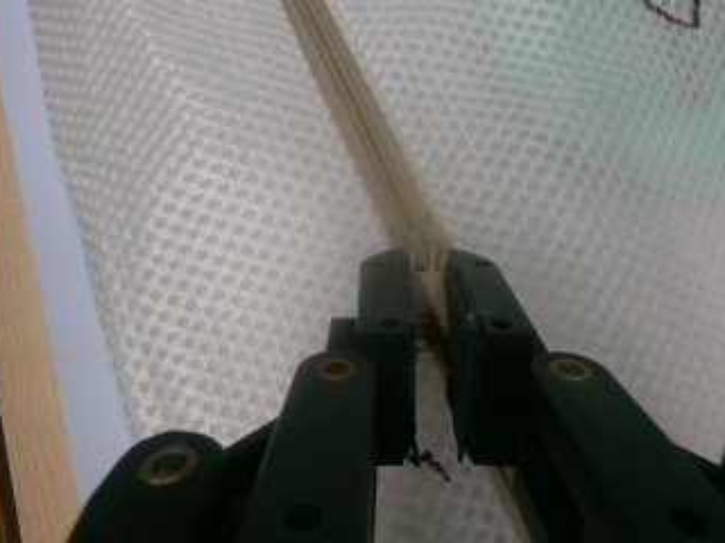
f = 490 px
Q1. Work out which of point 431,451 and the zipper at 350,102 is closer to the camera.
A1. Going with point 431,451.

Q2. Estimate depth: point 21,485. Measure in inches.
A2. Maybe 5.2 inches.

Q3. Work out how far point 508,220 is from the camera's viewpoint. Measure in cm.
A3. It's 13.1 centimeters away.

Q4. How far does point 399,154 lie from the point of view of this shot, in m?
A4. It's about 0.126 meters away.

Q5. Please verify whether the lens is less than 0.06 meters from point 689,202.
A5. no

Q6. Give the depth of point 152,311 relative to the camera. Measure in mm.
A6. I'd estimate 128 millimeters.

